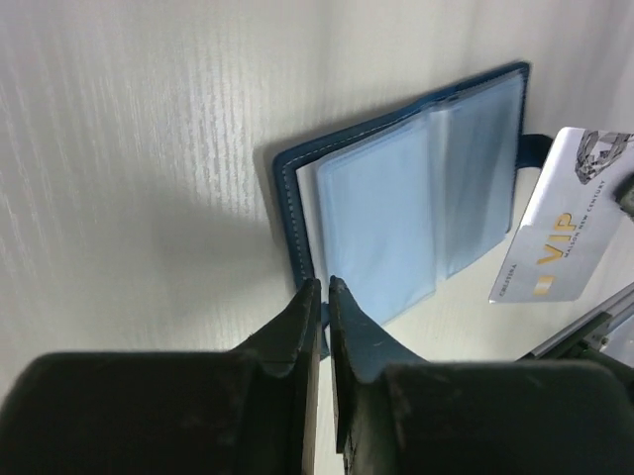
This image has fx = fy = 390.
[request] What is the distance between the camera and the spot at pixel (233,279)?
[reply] 14.3 centimetres
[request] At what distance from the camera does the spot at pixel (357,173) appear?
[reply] 14.6 centimetres
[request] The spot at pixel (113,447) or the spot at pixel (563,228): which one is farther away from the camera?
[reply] The spot at pixel (563,228)
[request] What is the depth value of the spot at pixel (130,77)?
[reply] 10.1 centimetres
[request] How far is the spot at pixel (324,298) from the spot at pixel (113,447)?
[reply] 13.2 centimetres
